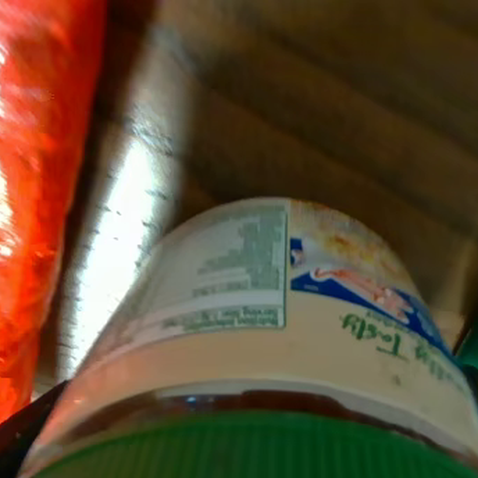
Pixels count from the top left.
Q1. How far would my fingertips travel in a straight line to get to the jar? I need it in centimetres. Tell me briefly.
A1. Close to 4.7 cm.

